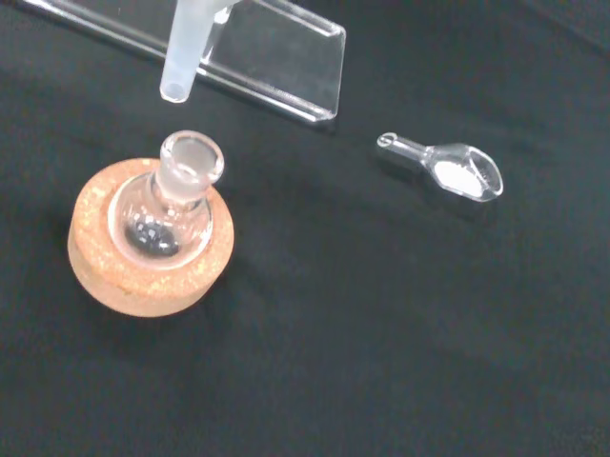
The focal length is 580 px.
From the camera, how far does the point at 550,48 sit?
606 mm

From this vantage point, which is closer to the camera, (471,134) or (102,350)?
(102,350)

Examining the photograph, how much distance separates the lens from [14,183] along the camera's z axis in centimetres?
29.9

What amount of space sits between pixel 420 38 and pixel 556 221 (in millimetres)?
195

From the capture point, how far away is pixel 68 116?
329 mm

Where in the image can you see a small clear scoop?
[446, 168]

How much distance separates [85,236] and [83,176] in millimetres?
58

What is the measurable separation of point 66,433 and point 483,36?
0.491 m

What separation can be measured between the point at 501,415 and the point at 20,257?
0.291m

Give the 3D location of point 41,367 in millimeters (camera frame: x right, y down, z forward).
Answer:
(-120, 63, 265)

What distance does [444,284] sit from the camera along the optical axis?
15.52 inches

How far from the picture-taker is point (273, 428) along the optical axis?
0.980 ft

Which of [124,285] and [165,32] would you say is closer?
[124,285]

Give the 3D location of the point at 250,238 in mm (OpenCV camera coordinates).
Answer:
(-34, 5, 344)

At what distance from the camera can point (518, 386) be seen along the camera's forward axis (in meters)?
0.382

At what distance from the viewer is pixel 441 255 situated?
1.330 ft

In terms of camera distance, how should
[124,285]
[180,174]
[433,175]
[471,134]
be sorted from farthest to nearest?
[471,134] → [433,175] → [124,285] → [180,174]

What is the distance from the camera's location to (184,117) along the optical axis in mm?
363
